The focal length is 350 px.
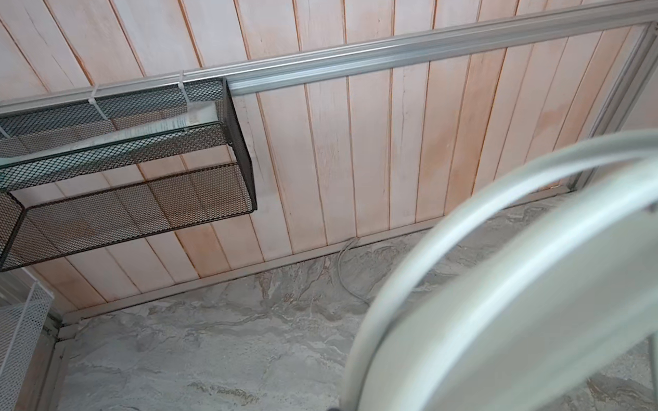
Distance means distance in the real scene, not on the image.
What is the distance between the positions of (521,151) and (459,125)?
0.191 m

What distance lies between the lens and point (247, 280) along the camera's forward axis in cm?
71.8

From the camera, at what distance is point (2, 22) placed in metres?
0.437

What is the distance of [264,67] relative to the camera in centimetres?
48.2

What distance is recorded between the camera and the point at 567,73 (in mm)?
650

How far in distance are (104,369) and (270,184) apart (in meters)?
0.416

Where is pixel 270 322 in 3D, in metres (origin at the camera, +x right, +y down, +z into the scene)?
(-0.108, 0.205, 0.650)

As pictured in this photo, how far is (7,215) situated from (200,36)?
1.144ft

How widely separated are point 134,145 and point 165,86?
89 millimetres

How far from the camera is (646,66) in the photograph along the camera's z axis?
627 mm

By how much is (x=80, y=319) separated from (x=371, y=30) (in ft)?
2.400

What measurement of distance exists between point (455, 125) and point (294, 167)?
316 millimetres

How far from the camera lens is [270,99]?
56.1 centimetres

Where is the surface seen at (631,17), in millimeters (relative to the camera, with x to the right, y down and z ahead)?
(492, -284, 555)

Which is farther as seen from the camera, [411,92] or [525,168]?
[411,92]

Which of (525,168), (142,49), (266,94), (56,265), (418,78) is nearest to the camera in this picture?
(525,168)

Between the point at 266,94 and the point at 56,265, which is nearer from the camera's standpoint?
the point at 266,94

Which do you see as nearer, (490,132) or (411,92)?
(411,92)

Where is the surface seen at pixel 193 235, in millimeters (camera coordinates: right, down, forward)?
(-256, 56, 687)

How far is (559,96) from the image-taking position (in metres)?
0.678

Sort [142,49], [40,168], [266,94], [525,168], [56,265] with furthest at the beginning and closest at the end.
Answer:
[56,265]
[266,94]
[142,49]
[40,168]
[525,168]

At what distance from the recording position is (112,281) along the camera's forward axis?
2.331ft

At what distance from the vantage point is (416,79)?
59.5cm
